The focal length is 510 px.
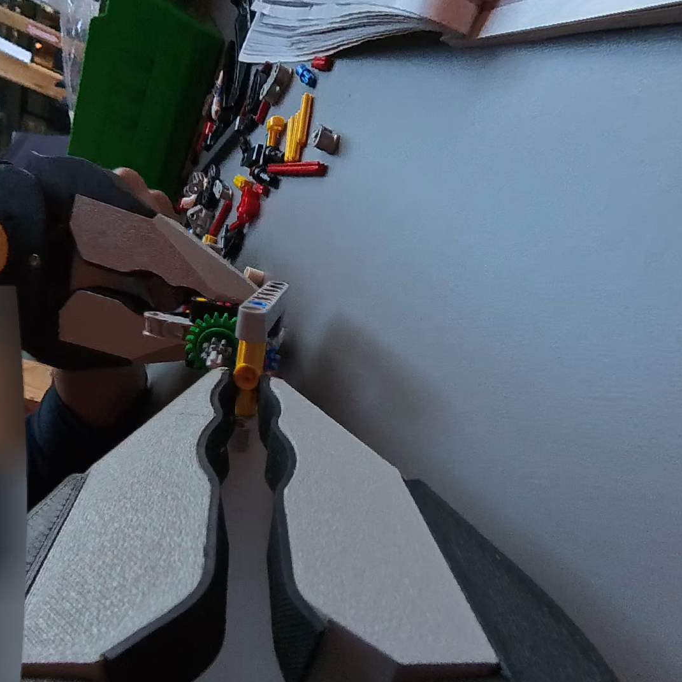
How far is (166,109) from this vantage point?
0.46 m

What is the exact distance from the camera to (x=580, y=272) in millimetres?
108

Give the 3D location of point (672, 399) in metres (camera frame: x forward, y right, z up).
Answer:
(0.087, 0.048, -0.010)

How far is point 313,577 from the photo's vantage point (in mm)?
71

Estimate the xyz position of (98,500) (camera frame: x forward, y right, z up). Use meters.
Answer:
(0.080, -0.043, -0.028)

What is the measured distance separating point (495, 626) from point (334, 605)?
0.071ft

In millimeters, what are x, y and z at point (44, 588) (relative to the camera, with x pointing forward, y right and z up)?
(62, -42, -35)

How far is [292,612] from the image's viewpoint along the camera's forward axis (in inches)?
2.65

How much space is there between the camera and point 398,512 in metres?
0.09

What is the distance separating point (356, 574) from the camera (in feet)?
0.24

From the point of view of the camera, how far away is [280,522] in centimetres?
8.1

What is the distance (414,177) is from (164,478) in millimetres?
117

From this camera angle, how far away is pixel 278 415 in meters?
0.11

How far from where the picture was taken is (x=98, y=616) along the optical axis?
0.195ft
